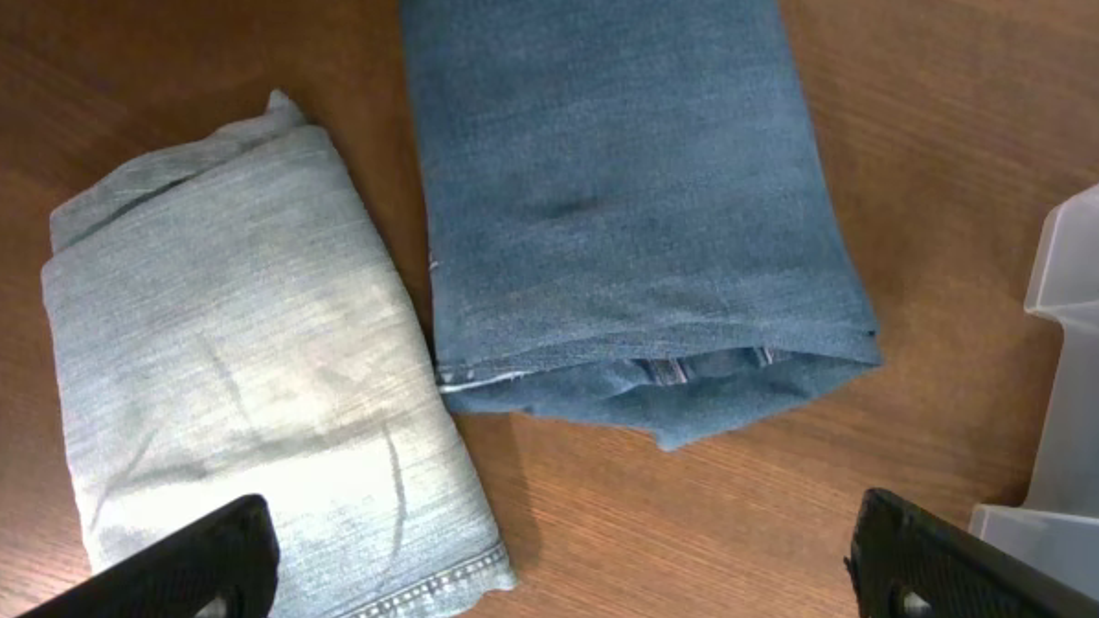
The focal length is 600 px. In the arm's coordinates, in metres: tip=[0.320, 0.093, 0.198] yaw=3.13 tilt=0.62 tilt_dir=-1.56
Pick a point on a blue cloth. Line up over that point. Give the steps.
Blue cloth: at (651, 304)
Going straight down, the gripper lands at: (572, 448)
Offset right in the picture ≈ 0.032 m
Offset up in the picture ≈ 0.062 m
Picture right, in the arm's axes = (cos(yaw), sin(yaw)) = (cos(3.13), sin(3.13)) = (-1.000, 0.012)
Picture up, in the arm's axes = (-sin(yaw), cos(yaw)) = (-0.012, -1.000)
Move = offset right × picture right + offset up × picture up = 0.032 × (-1.000, 0.012) + 0.062 × (-0.012, -1.000) = (-0.033, -0.062) m
New position = tip + move = (0.320, 0.093) + (-0.033, -0.062) = (0.287, 0.031) m
Distance to move = √((-0.033)² + (-0.062)²) = 0.070 m
Lined up already (within 0.02 m)? 0.070 ≥ 0.02, so no
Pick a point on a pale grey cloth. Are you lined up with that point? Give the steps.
Pale grey cloth: at (247, 377)
Going straight down, the gripper lands at: (572, 448)
Offset right in the picture ≈ -0.146 m
Offset up in the picture ≈ 0.031 m
Picture right, in the arm's axes = (cos(yaw), sin(yaw)) = (cos(3.13), sin(3.13)) = (-1.000, 0.012)
Picture up, in the arm's axes = (-sin(yaw), cos(yaw)) = (-0.012, -1.000)
Move = offset right × picture right + offset up × picture up = -0.146 × (-1.000, 0.012) + 0.031 × (-0.012, -1.000) = (0.146, -0.033) m
New position = tip + move = (0.320, 0.093) + (0.146, -0.033) = (0.466, 0.060) m
Distance to move = √(0.146² + (-0.033)²) = 0.150 m
Lined up (within 0.02 m)? 0.150 ≥ 0.02, so no
